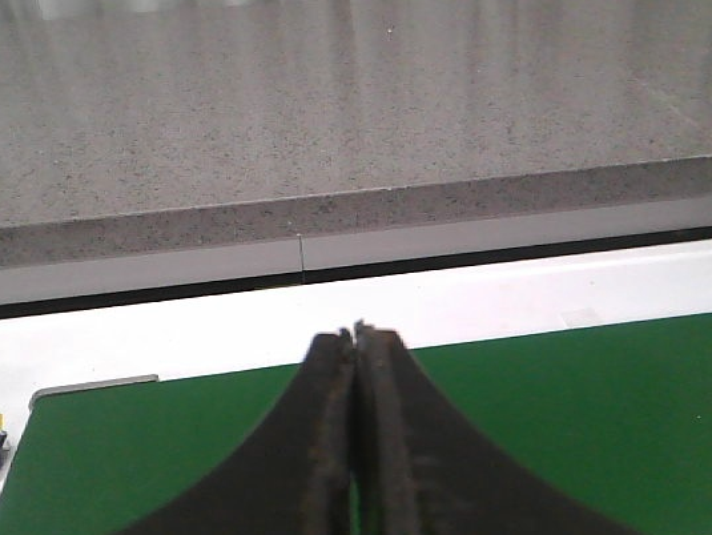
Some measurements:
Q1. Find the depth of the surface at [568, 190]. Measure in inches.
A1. The surface at [568, 190] sits 22.4 in from the camera.

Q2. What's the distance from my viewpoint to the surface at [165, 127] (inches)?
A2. The surface at [165, 127] has a depth from the camera of 26.2 in.

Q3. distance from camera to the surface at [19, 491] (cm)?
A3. From where the picture was taken, the surface at [19, 491] is about 36.3 cm away.

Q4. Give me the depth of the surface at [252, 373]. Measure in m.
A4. From where the picture was taken, the surface at [252, 373] is about 0.423 m away.

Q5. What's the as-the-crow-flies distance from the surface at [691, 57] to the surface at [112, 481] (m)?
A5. The real-world distance between the surface at [691, 57] and the surface at [112, 481] is approximately 0.742 m.

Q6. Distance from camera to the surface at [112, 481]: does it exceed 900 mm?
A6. No.

